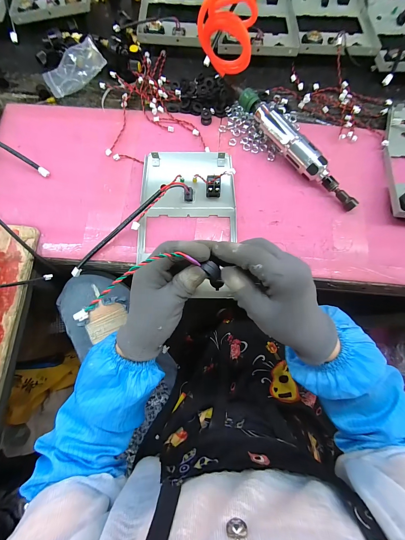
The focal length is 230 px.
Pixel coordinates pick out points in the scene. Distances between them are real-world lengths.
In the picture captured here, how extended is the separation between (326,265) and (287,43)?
43.6 centimetres

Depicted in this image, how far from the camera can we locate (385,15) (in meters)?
0.469

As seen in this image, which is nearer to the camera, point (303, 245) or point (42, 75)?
point (303, 245)

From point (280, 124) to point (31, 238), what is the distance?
0.420 meters

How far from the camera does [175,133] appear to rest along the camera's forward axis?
0.402 metres

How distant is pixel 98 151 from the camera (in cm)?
39.4

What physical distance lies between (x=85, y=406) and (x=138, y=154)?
37.3 cm

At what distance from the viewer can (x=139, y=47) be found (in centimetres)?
44.1

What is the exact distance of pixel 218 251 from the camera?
9.05 inches

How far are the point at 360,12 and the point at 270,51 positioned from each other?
0.218 metres

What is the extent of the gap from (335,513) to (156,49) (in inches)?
27.26

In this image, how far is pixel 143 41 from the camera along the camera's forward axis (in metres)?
0.433

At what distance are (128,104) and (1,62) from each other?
270 mm

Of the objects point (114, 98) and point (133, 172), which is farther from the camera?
point (114, 98)

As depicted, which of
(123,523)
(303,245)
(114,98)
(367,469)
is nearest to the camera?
(123,523)

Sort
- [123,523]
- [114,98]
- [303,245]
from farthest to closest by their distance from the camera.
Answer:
[114,98], [303,245], [123,523]

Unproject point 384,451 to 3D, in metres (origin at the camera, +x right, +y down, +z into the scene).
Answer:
(0.202, 0.202, 0.255)

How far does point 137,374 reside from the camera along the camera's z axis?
10.45 inches

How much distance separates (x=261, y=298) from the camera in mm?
221

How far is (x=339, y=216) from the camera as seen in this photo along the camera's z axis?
0.369 metres

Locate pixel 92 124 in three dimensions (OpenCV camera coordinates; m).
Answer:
(-0.192, -0.256, 0.404)

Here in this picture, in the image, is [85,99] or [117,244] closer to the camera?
[117,244]

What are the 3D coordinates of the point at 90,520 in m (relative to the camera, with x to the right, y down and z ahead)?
(-0.103, 0.232, 0.213)
